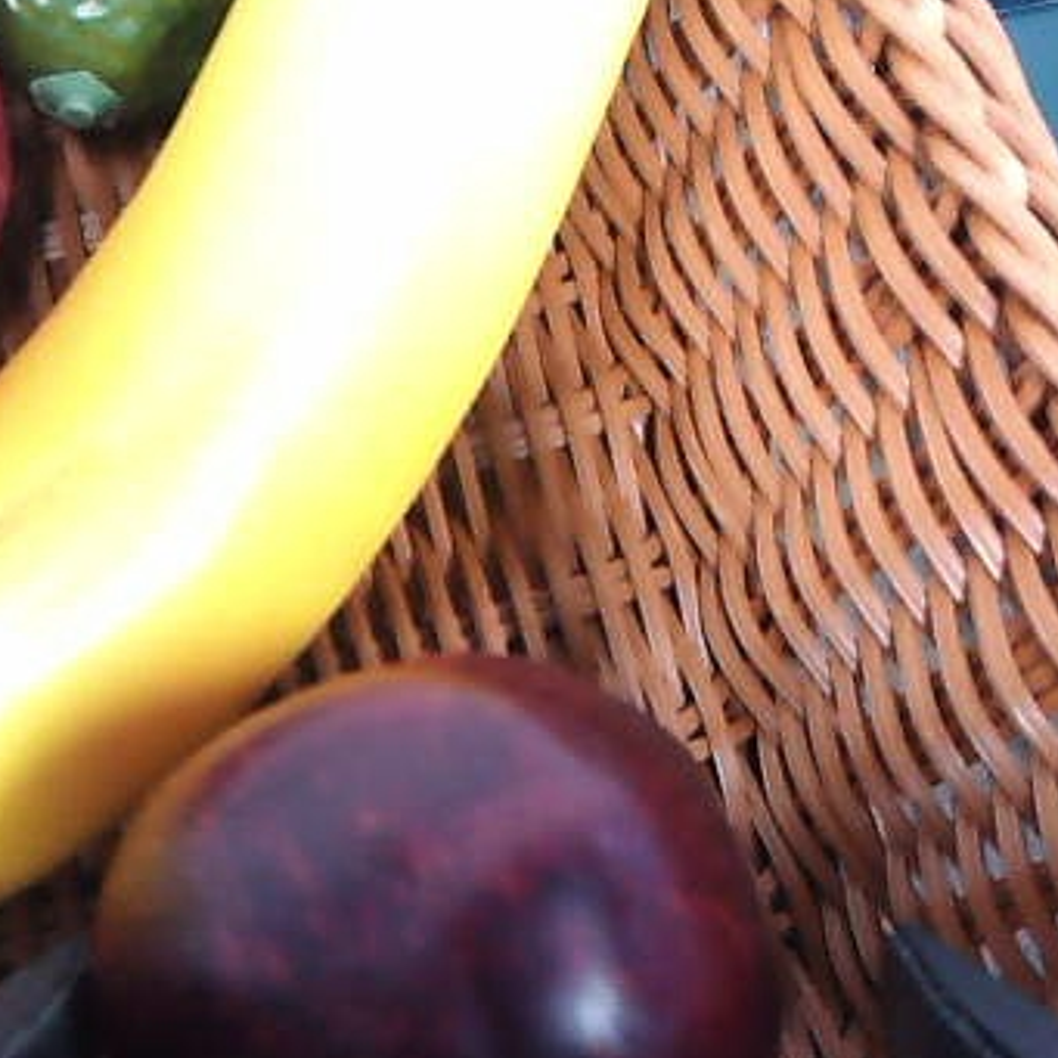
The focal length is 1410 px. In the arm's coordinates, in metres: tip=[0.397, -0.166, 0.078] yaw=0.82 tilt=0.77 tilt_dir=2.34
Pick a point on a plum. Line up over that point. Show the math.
Plum: pixel (439, 1009)
Where the gripper would land: (509, 973)
Gap right in the image: about -0.007 m
Gap up in the image: about -0.006 m
Image right, in the arm's axes = (cos(yaw), sin(yaw)) = (cos(0.82), sin(0.82)) = (0.682, 0.731)
Image up, in the arm's axes = (-sin(yaw), cos(yaw)) = (-0.731, 0.682)
Move = gap right * image right + gap up * image up = -0.007 * (0.682, 0.731) + (-0.006) * (-0.731, 0.682) = (0.000, -0.009) m
New position = tip + move = (0.397, -0.166) + (0.000, -0.009) = (0.397, -0.175) m
Length of the move = sqrt(0.000^2 + (-0.009)^2) = 0.009 m
Lined up to begin with (within 0.02 m)? 0.009 < 0.02, so yes
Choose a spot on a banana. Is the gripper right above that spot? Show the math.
Banana: pixel (76, 482)
Where the gripper would land: (509, 973)
Gap right in the image: about -0.040 m
Gap up in the image: about 0.045 m
Image right, in the arm's axes = (cos(yaw), sin(yaw)) = (cos(0.82), sin(0.82)) = (0.682, 0.731)
Image up, in the arm's axes = (-sin(yaw), cos(yaw)) = (-0.731, 0.682)
Move = gap right * image right + gap up * image up = -0.040 * (0.682, 0.731) + 0.045 * (-0.731, 0.682) = (-0.060, 0.001) m
New position = tip + move = (0.397, -0.166) + (-0.060, 0.001) = (0.337, -0.165) m
Length of the move = sqrt((-0.060)^2 + 0.001^2) = 0.060 m
Lined up (within 0.02 m)? 0.060 >= 0.02, so no
